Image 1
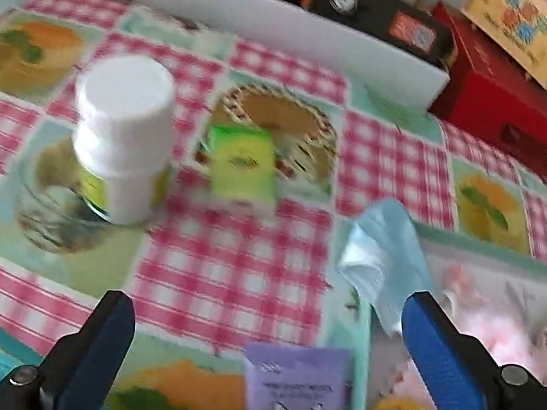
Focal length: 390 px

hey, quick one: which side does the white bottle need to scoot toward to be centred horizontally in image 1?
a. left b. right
b.
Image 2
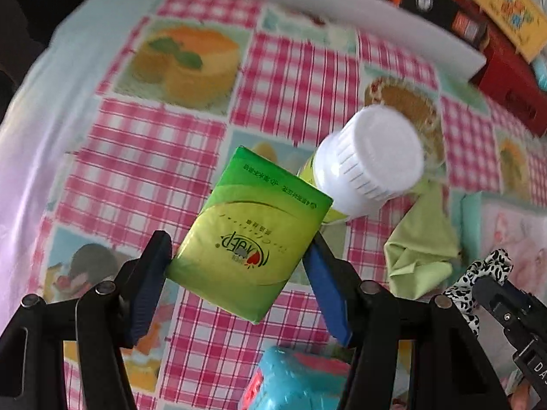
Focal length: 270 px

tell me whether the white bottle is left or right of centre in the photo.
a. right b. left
a.
